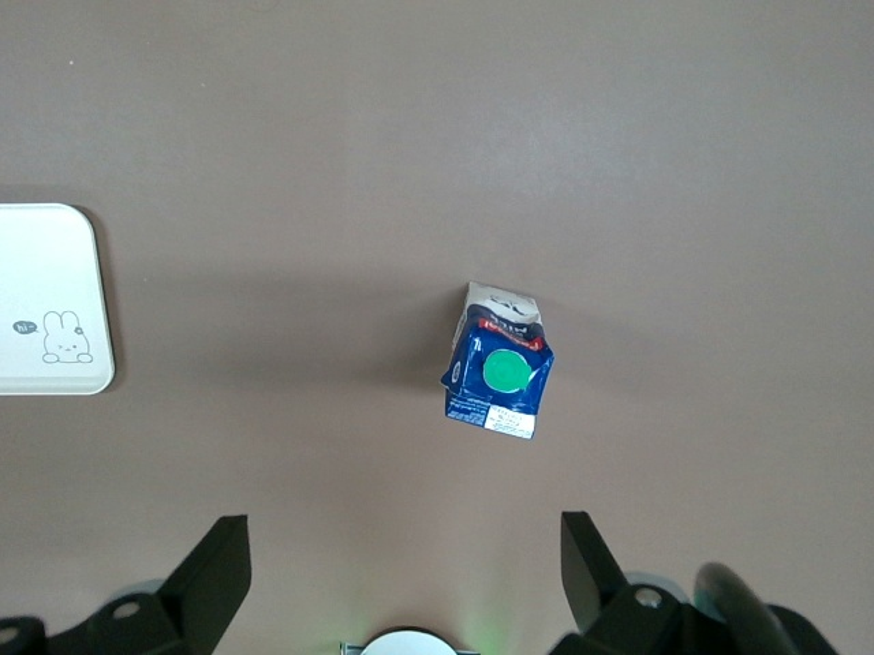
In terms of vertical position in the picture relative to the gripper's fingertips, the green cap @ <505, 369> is further up.
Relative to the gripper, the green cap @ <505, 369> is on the right.
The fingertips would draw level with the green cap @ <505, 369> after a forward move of 9 inches.
